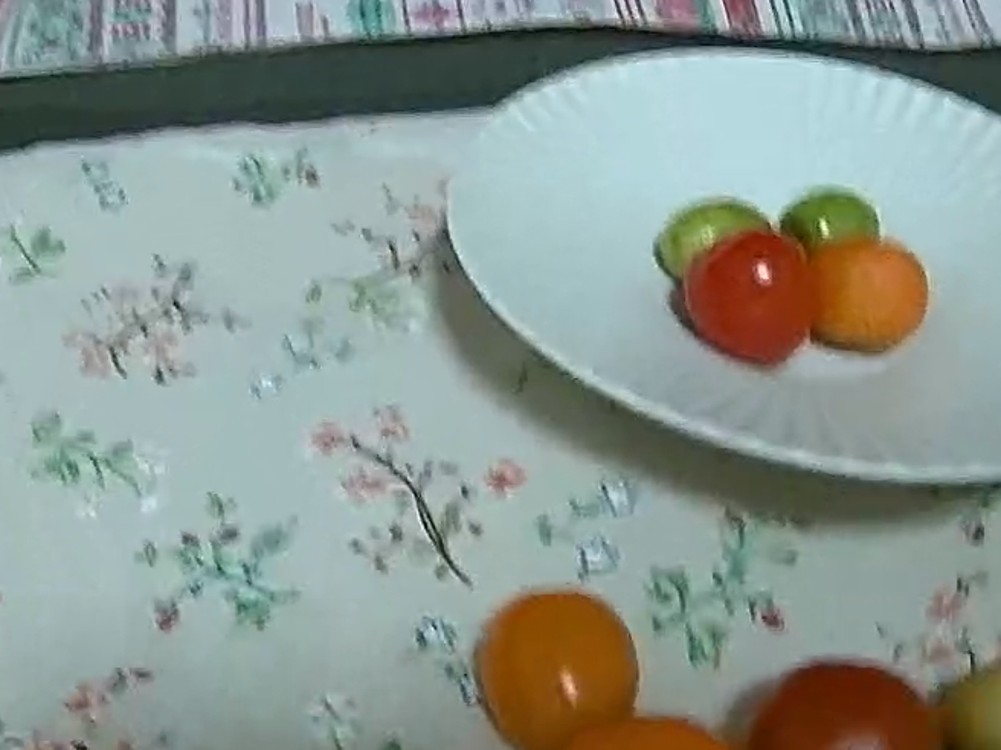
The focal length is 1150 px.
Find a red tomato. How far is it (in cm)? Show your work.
Location: (748, 287)
Edges: (738, 233), (760, 364)
Size in pixels = √((760 - 738)² + (364 - 233)²) = 133 px
True size ≈ 3.6 cm
Distance from the camera = focal length · true size / size in pixels = 1150 · 3.6 / 133 = 31.1 cm
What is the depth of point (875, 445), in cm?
27.8
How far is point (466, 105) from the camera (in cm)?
42.4
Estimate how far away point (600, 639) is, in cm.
23.1
